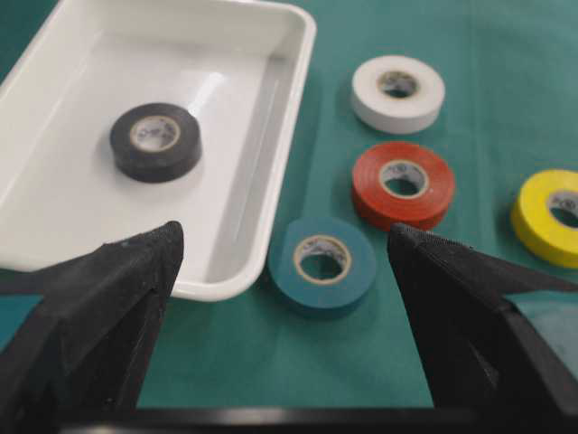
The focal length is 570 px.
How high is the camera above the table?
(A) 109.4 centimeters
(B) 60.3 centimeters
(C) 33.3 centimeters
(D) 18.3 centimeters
C
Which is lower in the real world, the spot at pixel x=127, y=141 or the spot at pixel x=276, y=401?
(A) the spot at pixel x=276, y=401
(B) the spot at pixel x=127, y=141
A
